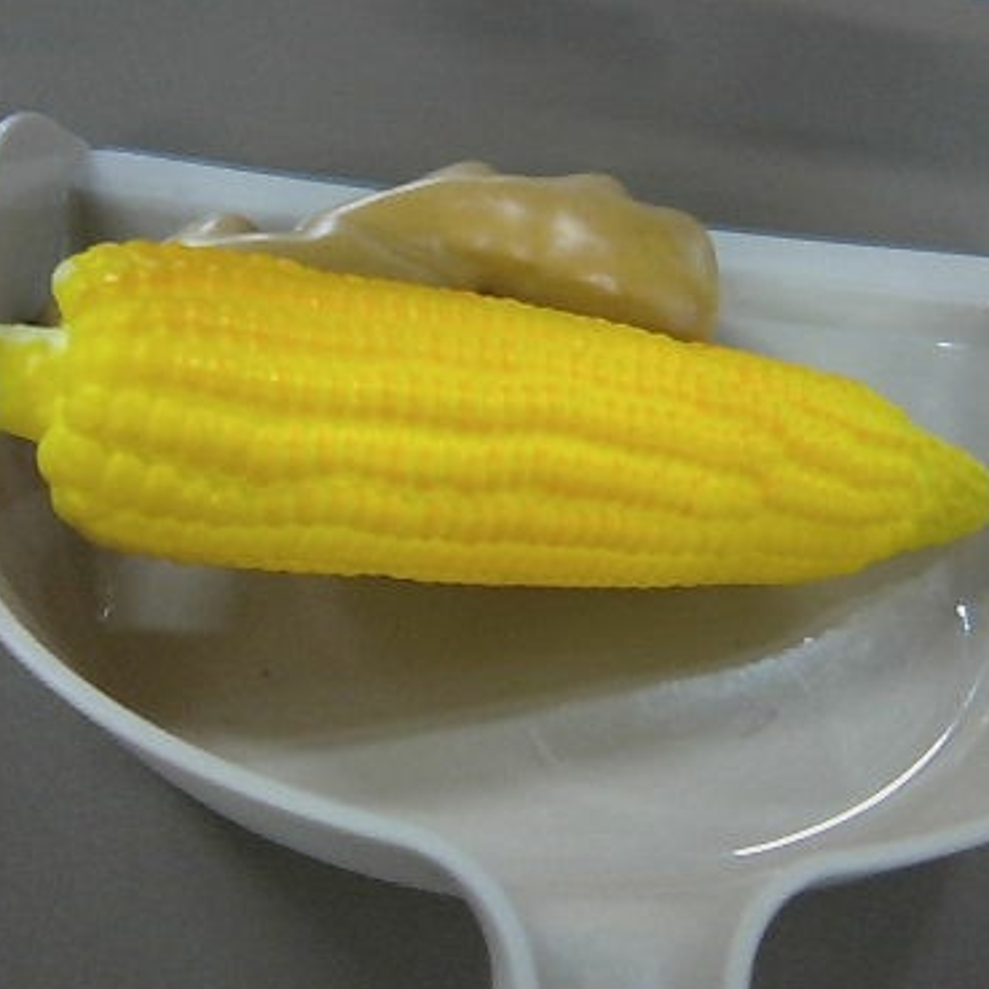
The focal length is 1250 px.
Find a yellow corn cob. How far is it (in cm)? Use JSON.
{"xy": [223, 411], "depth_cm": 18.2}
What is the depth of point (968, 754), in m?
0.24
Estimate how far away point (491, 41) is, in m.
0.32
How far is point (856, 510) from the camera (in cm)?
22.4
